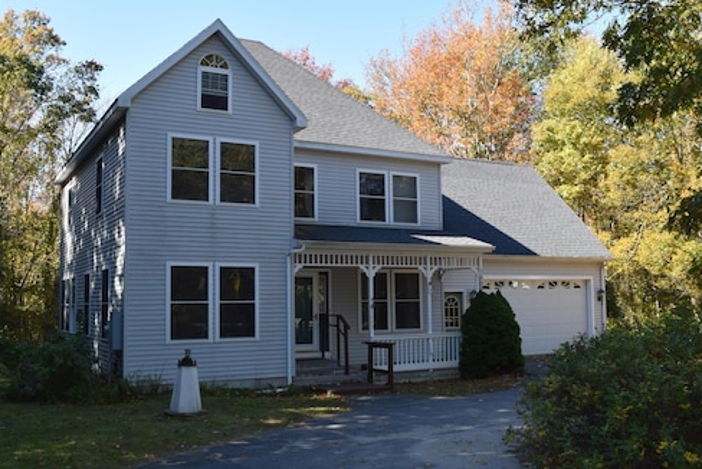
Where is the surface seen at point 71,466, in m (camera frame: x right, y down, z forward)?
(-3.20, 2.66, 7.97)

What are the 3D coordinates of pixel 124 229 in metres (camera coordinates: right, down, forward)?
(-4.49, -0.10, 13.85)

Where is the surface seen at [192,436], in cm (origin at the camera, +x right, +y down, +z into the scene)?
(-225, 286, 986)

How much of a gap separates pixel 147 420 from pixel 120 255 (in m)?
4.38

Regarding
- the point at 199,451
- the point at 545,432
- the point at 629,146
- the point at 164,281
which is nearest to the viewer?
the point at 545,432

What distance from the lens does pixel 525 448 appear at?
27.9 ft

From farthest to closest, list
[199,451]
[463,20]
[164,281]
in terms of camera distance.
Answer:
1. [463,20]
2. [164,281]
3. [199,451]

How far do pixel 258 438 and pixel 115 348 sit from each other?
16.8 feet

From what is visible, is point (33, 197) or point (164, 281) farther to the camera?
point (33, 197)

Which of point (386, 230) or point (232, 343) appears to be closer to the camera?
point (232, 343)

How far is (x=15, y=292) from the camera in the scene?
25929mm

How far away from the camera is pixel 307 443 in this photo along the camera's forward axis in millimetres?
9436

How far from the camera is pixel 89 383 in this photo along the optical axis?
43.8 feet

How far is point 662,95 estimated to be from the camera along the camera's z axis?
8.30m

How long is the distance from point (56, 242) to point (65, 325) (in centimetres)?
946

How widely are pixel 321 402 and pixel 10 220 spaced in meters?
17.9

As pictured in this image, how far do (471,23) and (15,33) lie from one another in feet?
67.8

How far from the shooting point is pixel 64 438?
9.55 metres

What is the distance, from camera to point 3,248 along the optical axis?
84.7 ft

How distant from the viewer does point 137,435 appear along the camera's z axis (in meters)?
9.84

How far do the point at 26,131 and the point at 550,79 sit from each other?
24.8m

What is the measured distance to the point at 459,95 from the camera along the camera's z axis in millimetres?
34398

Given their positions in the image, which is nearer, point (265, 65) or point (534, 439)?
point (534, 439)
